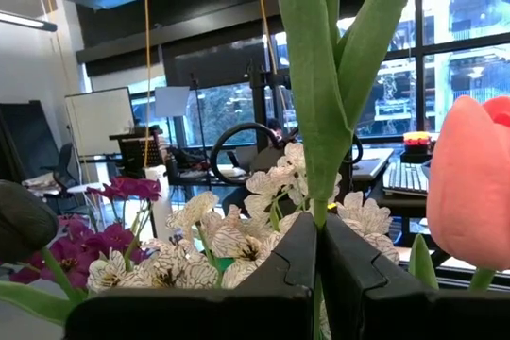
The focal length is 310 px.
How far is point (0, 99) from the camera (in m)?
4.272
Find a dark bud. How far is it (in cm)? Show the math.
Position in the image: (21, 218)
Opposite edges: (22, 187), (22, 260)
Span in the image = 260 - 187 = 73 px
Physical span: about 4.1 cm
Distance from the camera = focal length * physical span / span in the image = 310 * 4.1 / 73 = 17.4 cm
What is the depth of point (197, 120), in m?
4.418
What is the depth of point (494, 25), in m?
3.087
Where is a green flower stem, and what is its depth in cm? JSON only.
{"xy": [53, 263], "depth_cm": 20.0}
